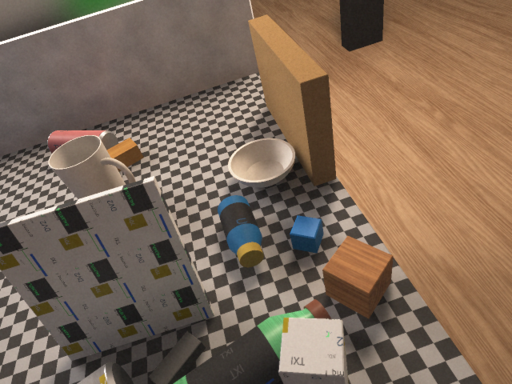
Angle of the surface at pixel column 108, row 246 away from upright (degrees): 15
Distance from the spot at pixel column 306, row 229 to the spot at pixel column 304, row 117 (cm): 13.7
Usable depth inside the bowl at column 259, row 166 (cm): 2.7
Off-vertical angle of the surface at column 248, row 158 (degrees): 39
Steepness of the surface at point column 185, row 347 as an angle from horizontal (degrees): 0
